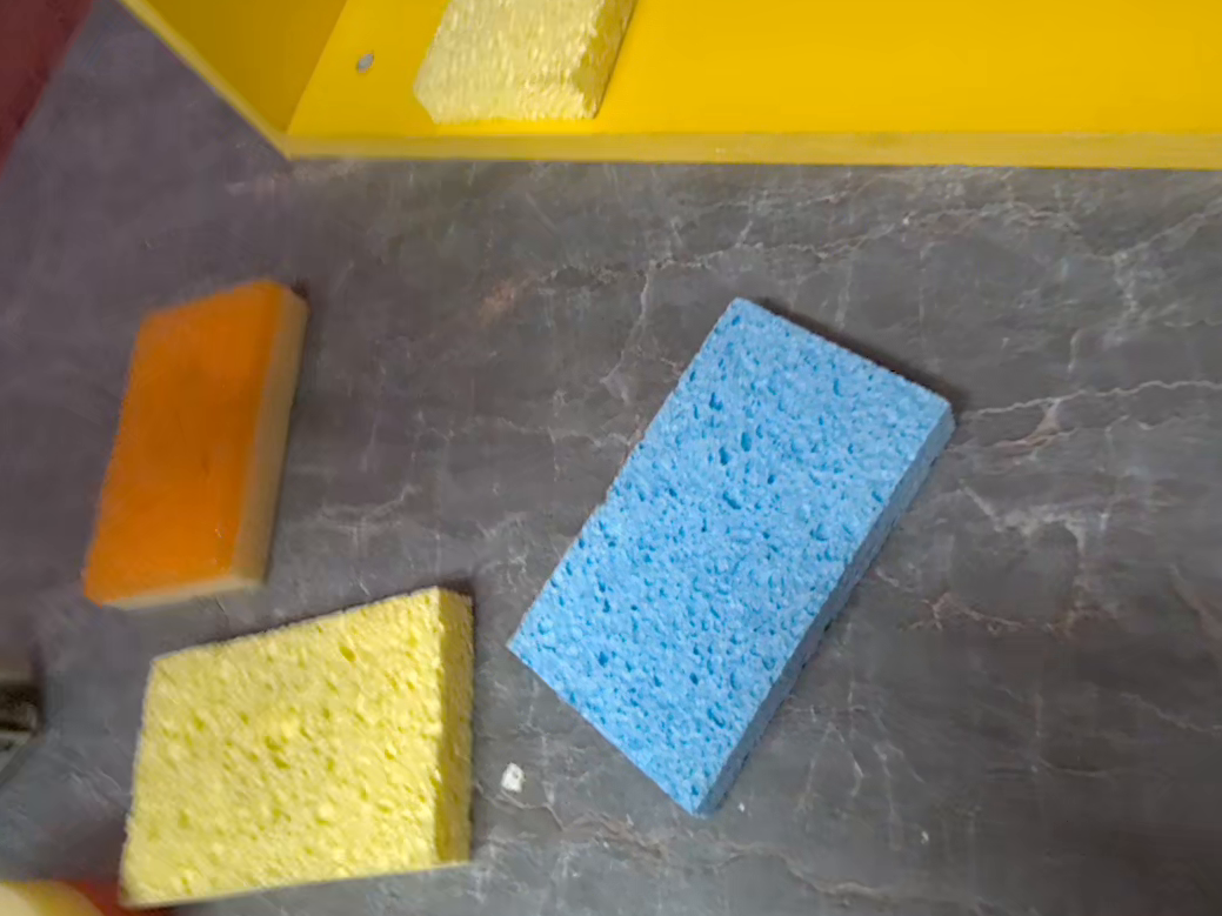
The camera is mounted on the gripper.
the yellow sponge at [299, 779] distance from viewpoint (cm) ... 23.9
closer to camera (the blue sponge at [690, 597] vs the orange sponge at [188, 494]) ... blue sponge
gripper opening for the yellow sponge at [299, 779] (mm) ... 77
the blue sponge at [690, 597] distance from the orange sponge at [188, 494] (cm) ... 20.2
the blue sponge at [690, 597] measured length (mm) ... 119
